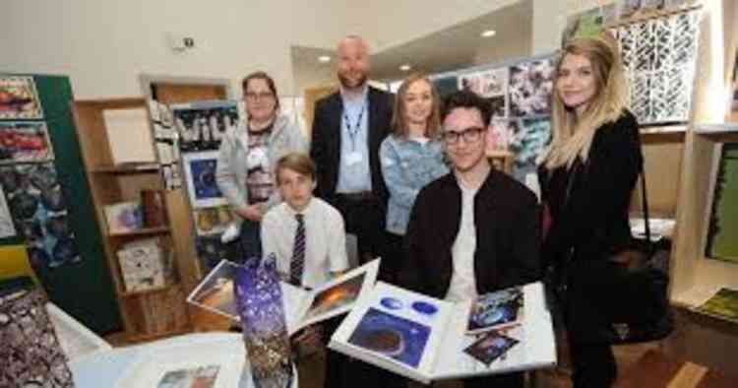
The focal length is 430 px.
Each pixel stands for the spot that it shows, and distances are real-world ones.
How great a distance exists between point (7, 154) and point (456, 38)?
471cm

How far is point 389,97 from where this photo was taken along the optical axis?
86.4 inches

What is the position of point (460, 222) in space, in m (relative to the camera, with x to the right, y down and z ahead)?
(0.28, 0.08, 1.30)

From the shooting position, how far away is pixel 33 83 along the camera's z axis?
8.62ft

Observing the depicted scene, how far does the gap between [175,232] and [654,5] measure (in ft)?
9.58

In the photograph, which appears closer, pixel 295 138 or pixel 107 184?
pixel 295 138

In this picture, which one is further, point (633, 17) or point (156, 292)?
point (156, 292)

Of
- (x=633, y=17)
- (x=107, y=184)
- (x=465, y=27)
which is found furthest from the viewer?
(x=465, y=27)

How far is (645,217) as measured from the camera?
4.07 feet

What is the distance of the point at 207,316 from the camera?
10.3 feet

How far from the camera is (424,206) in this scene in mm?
1378

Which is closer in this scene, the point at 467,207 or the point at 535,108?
the point at 467,207

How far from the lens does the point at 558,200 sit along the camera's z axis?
1334mm

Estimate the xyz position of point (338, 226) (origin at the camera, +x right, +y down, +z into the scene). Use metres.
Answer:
(-0.13, 0.14, 1.82)

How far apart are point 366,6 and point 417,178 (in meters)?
4.62

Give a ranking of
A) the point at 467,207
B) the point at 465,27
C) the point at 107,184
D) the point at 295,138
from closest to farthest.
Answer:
the point at 467,207
the point at 295,138
the point at 107,184
the point at 465,27

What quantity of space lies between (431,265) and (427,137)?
0.74m

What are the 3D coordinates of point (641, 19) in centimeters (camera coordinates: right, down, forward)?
(108, -69, 171)

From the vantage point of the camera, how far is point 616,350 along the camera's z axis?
2.29m

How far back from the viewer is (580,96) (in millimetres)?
1313

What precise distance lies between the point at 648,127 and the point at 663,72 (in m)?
0.22

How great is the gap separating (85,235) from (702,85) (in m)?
3.46

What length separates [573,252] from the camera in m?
1.27
